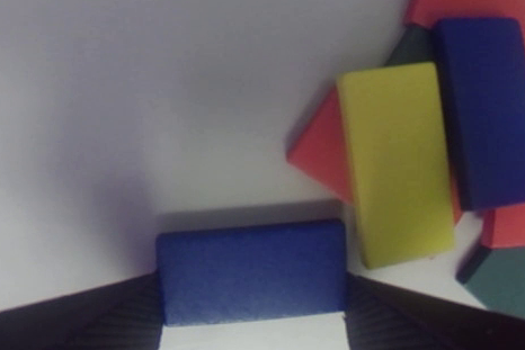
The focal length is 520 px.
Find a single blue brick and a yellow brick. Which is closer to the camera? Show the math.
Single blue brick: at (249, 269), depth ≈ 13.6 cm
Yellow brick: at (396, 162), depth ≈ 10.5 cm
Comparison: 10.5 < 13.6
Answer: yellow brick
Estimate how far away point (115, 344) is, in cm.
9.6
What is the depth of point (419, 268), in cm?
12.0
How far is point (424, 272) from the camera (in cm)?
12.0
